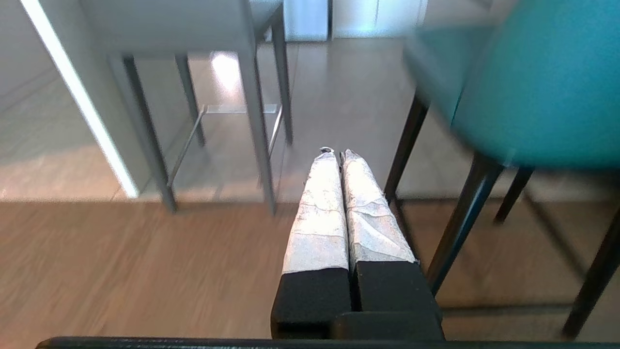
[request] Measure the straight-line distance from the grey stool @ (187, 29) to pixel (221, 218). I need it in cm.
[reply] 61cm
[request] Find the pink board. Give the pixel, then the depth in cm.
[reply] pink board not visible
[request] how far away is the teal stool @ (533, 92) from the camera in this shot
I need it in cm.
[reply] 33cm
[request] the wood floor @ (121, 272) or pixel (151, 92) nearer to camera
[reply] the wood floor @ (121, 272)
